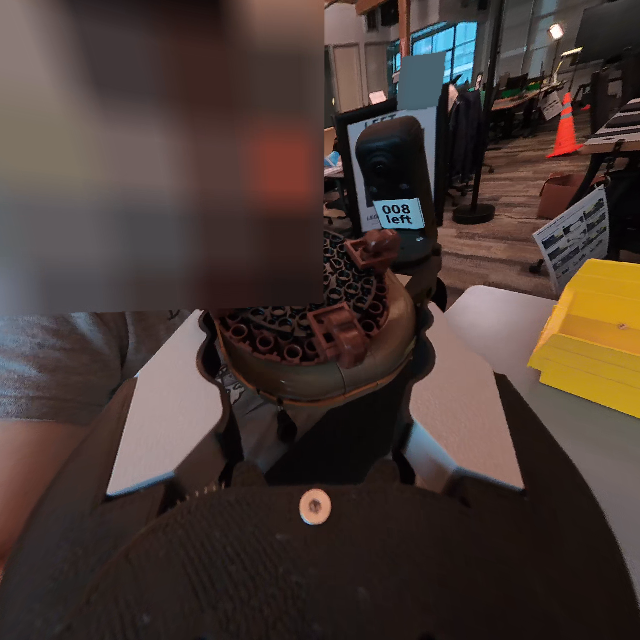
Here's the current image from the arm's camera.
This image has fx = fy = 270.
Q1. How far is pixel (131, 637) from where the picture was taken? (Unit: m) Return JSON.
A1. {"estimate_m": 0.037}

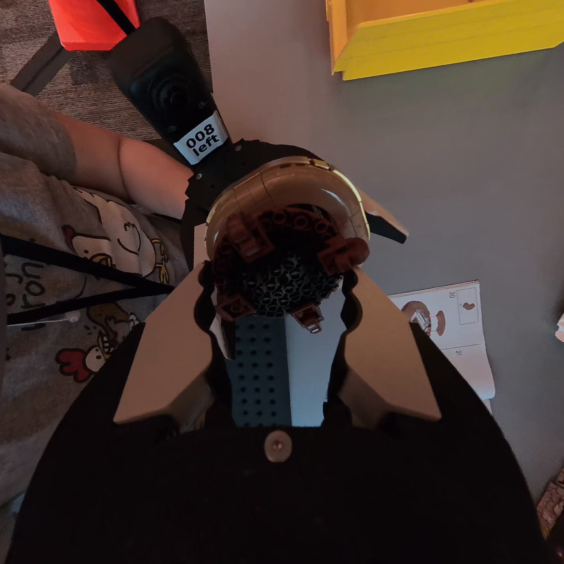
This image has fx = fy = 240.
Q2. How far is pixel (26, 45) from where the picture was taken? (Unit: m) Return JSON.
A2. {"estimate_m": 1.006}

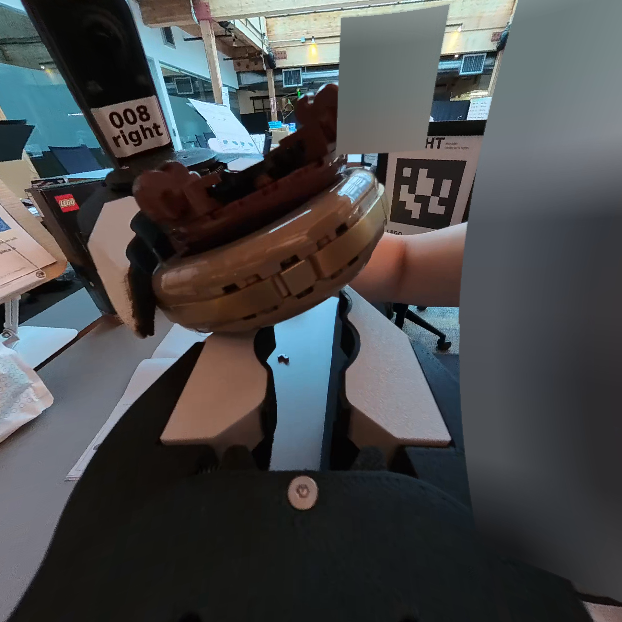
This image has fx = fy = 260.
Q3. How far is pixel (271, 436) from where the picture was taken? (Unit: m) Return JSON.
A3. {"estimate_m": 0.331}

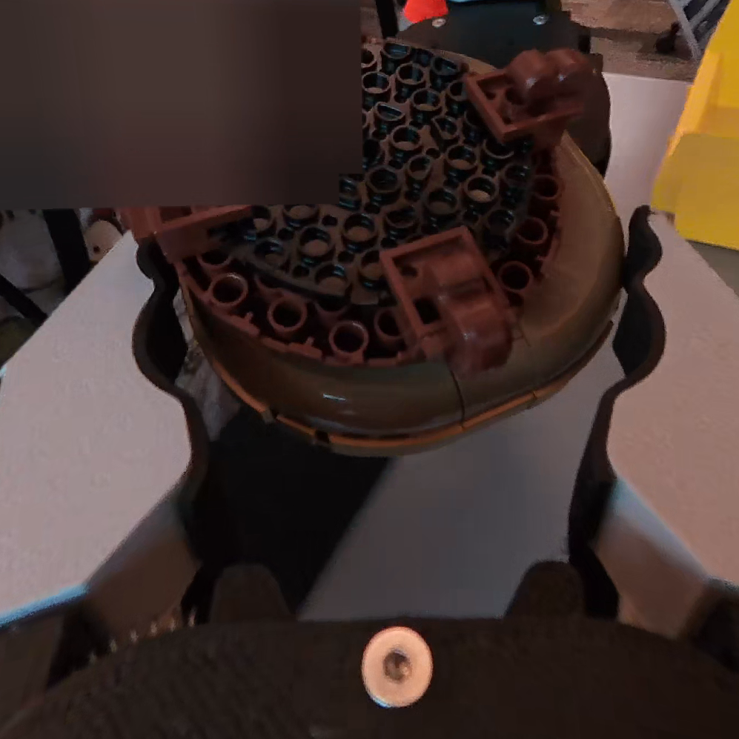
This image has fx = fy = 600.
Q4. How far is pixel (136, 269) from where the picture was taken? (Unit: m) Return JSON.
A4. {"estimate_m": 0.109}

